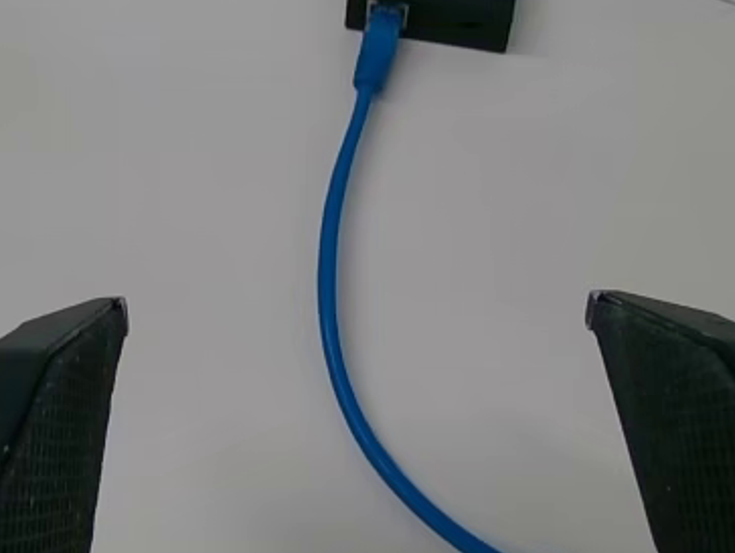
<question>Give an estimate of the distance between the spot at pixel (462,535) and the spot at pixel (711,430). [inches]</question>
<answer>4.3 inches</answer>
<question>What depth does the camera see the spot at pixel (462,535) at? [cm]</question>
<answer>17.8 centimeters</answer>
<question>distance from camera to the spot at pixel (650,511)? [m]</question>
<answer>0.093 meters</answer>
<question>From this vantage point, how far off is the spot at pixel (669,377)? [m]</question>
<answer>0.088 meters</answer>
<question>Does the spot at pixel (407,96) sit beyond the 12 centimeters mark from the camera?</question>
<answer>yes</answer>
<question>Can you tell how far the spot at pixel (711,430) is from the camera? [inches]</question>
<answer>3.1 inches</answer>
